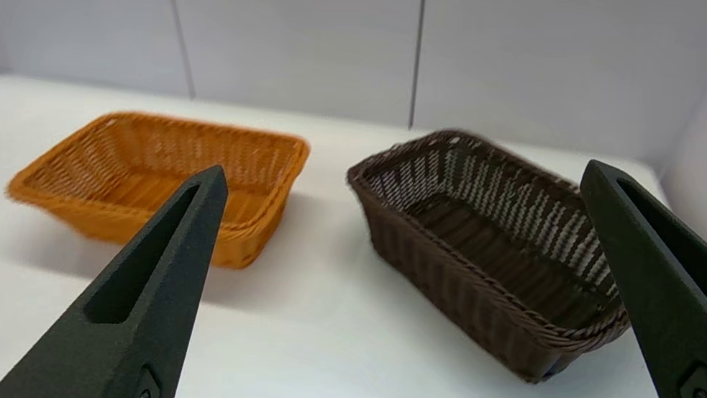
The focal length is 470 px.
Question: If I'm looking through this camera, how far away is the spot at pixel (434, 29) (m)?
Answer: about 0.634 metres

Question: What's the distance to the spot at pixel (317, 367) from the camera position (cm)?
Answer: about 40.7 centimetres

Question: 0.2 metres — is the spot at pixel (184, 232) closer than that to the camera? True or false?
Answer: true

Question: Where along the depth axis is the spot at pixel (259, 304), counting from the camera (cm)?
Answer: about 46.3 centimetres

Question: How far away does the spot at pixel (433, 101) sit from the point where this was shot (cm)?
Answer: about 70.4 centimetres

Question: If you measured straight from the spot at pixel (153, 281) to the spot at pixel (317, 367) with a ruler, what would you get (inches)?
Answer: about 13.7 inches

